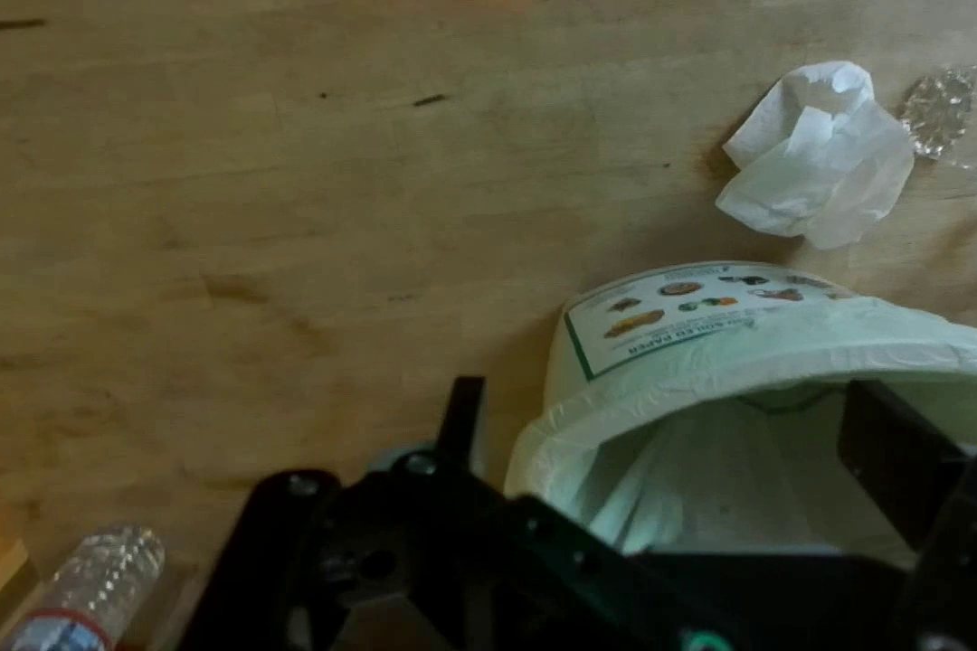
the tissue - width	11.2 centimetres
